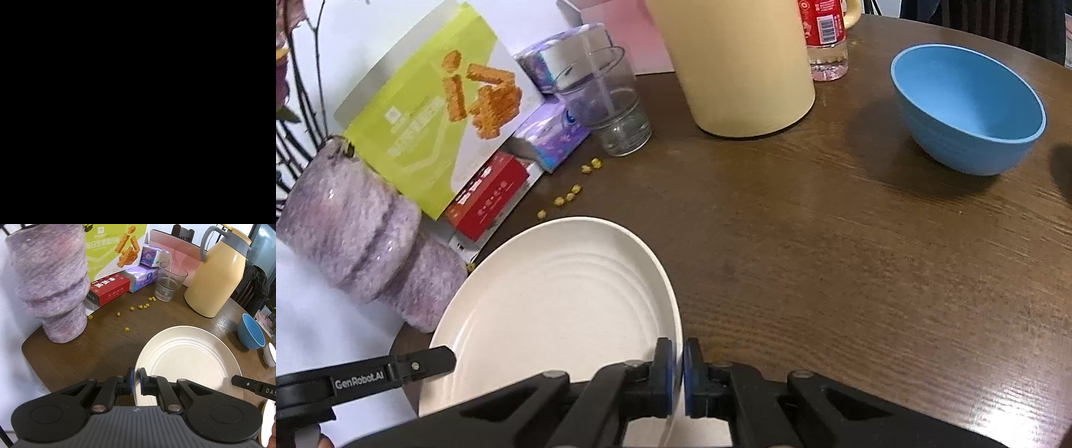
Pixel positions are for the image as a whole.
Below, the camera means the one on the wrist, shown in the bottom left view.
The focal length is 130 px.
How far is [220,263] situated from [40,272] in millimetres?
393

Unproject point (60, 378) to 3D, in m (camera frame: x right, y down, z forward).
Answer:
(-0.151, 0.079, 0.216)

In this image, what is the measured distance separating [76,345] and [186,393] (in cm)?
25.0

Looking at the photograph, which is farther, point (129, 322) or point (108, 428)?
point (129, 322)

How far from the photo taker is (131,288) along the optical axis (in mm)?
373

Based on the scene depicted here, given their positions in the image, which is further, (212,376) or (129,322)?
(129,322)

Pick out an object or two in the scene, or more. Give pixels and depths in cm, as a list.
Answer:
- cream plate [188, 362]: 20.0 cm
- purple vase [51, 284]: 13.0 cm
- brown table [86, 355]: 25.4 cm

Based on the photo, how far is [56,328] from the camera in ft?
0.701

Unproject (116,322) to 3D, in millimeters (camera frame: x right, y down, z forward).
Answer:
(-50, -42, 315)

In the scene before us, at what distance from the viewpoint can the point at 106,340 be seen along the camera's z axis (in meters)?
0.282

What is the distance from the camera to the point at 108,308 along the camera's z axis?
1.101 ft

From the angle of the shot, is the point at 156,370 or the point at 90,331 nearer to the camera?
the point at 156,370

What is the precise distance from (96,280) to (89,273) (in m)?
0.035

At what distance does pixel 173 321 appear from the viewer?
13.95 inches

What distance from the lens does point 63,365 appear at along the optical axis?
0.232 meters

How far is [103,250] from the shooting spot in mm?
238

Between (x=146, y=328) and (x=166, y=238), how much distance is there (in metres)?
0.399

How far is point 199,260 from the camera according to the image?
1.319 feet
